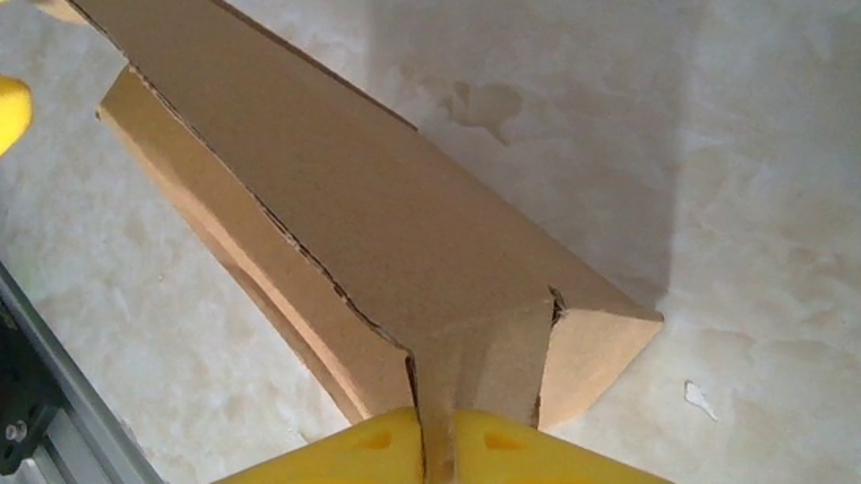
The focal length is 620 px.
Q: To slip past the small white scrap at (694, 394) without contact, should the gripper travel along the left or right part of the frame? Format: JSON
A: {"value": "left"}
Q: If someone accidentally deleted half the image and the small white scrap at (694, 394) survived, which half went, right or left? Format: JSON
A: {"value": "left"}
